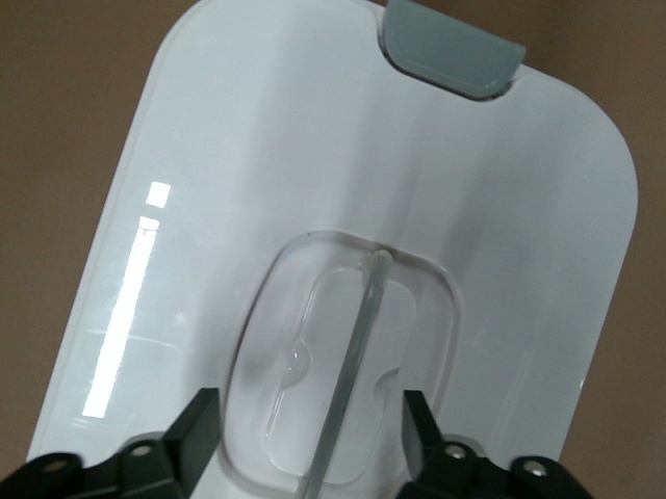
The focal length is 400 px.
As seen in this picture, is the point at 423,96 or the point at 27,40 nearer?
the point at 423,96

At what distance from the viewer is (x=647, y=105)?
0.35 m

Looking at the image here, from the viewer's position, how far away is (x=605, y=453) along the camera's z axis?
366 mm

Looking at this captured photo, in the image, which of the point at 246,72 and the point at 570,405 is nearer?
the point at 246,72

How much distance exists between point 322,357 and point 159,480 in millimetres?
100

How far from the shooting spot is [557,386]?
0.656 feet

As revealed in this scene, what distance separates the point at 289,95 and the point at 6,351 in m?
0.30

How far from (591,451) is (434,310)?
29.8 cm

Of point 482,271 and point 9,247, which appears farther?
point 9,247

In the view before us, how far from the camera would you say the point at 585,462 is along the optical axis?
36.5 cm

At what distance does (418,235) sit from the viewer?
0.19 metres

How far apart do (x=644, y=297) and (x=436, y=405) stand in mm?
287

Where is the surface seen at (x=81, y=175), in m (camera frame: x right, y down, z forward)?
(-0.195, -0.060, 0.306)

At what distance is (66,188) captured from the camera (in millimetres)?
305

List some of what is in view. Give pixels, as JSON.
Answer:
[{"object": "clear handle", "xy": [349, 363]}]

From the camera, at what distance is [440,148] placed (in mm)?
186

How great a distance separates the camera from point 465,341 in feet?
0.63

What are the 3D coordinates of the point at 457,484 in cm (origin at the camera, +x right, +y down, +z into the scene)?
(2.9, 5.5, 9.5)
